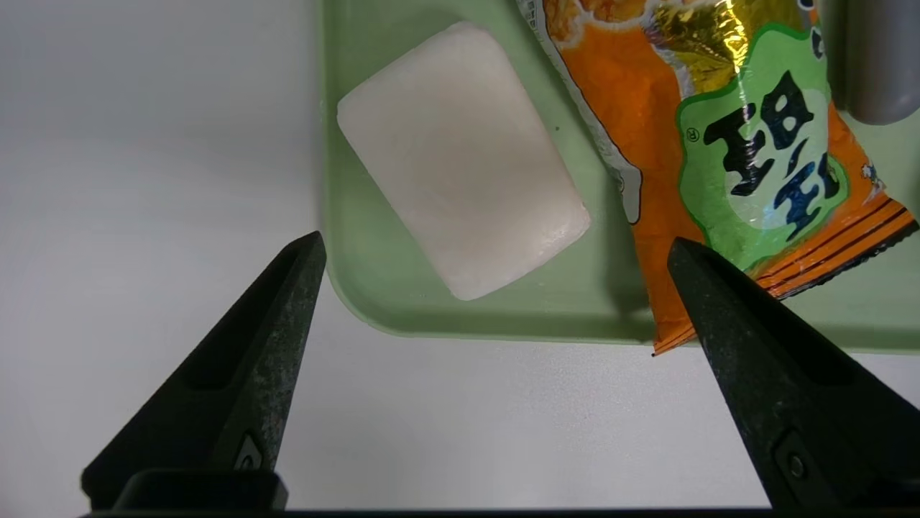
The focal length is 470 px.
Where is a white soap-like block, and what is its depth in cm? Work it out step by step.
Position in the image: (439, 119)
Opposite edges: (401, 58), (538, 266)
Size in the image = √((538 − 401)² + (266 − 58)²) = 249 px
Real size ≈ 8.6 cm
Distance from the camera = focal length × real size ÷ size in the image = 470 × 8.6 ÷ 249 = 16.2 cm
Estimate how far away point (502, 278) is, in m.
0.174
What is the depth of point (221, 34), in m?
0.170
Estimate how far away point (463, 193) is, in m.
0.163
